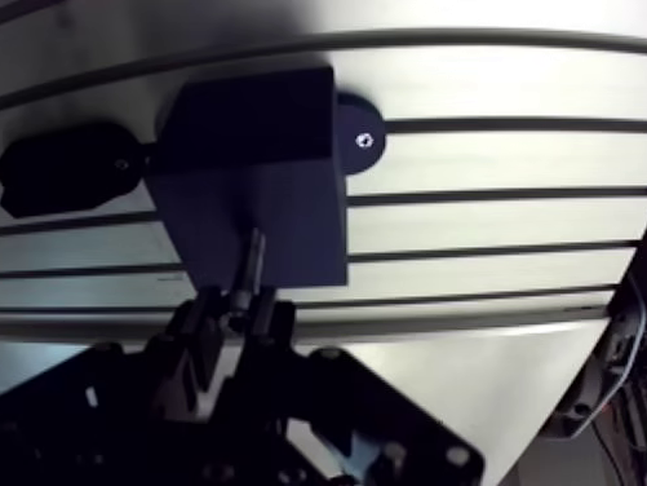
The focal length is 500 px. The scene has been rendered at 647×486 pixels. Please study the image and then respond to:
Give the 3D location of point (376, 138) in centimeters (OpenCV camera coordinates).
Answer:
(2.6, -5.1, 24.0)

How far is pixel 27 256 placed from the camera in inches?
13.00

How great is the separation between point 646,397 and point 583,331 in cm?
225.3

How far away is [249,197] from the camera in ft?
0.623

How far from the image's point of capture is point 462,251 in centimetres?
31.8

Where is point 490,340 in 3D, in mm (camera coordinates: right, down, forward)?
(132, 77, 372)

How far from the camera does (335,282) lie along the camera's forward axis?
8.87 inches

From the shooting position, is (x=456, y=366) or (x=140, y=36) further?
(x=456, y=366)

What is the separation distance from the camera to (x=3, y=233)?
0.315m

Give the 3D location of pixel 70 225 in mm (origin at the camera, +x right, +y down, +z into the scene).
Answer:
(-172, -13, 306)

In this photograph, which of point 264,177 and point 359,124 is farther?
point 359,124

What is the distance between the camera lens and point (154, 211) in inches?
11.78

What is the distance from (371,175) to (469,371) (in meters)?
0.229

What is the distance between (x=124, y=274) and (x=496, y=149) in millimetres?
266

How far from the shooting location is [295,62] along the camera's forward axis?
220 millimetres

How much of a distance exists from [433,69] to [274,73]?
7.5 cm

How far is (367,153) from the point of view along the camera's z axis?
0.245 meters

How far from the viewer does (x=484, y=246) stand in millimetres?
307

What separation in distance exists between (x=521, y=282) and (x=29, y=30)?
346 millimetres

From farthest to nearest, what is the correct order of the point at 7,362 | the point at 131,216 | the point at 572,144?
the point at 7,362, the point at 131,216, the point at 572,144

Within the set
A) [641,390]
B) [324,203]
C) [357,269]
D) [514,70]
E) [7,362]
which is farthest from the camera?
[641,390]

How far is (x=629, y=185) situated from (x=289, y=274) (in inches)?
8.42

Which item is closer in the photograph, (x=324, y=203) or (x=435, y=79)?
(x=324, y=203)
